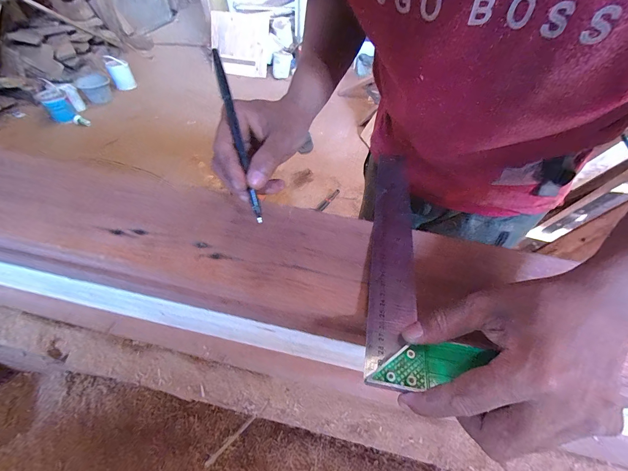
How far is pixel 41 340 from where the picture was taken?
0.457 metres

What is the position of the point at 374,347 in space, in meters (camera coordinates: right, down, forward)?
(0.047, 0.086, 0.208)

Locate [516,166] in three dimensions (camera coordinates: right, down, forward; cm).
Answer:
(26.7, -9.1, 35.5)

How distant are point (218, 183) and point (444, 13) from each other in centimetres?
162.4

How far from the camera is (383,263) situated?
0.261 metres

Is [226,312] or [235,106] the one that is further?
[226,312]

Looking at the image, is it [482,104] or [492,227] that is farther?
[492,227]

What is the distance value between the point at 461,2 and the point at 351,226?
191 millimetres

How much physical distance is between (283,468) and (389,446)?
0.244m

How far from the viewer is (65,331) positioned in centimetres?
45.3

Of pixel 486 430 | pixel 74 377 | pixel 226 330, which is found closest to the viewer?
pixel 486 430

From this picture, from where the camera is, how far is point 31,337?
1.505ft

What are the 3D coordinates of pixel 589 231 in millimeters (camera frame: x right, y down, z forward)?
(1050, -15, 1026)

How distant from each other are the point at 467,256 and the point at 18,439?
1049 millimetres

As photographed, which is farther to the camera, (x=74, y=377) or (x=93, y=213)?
(x=74, y=377)

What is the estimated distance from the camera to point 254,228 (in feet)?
0.945

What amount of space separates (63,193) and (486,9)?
0.418m

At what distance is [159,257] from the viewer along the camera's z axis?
257mm

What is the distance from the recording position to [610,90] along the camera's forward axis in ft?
0.569

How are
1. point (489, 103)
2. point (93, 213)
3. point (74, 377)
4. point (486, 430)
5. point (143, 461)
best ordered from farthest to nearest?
point (74, 377), point (143, 461), point (93, 213), point (489, 103), point (486, 430)

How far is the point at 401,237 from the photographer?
0.280 meters

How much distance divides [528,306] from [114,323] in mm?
512

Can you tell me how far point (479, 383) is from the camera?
0.524 ft
